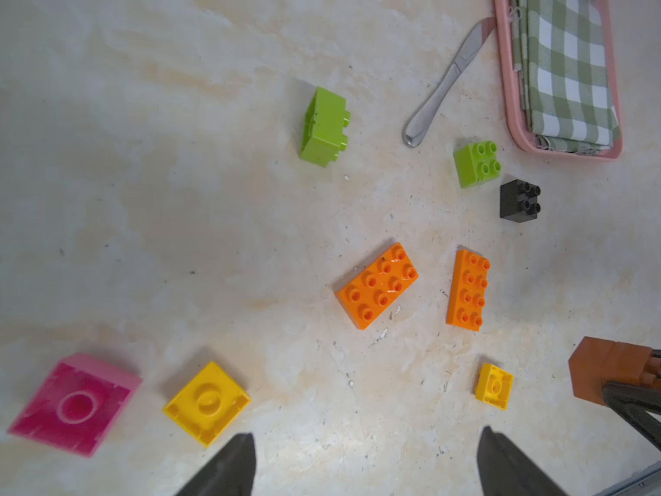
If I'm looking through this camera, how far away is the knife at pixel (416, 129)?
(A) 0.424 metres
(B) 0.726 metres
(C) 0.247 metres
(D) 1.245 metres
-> C
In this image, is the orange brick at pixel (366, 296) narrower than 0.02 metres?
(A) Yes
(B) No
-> B
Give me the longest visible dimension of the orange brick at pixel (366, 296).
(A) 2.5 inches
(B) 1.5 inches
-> A
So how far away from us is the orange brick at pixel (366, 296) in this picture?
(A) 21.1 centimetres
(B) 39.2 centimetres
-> A
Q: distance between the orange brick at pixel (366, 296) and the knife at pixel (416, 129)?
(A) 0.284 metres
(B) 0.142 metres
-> B
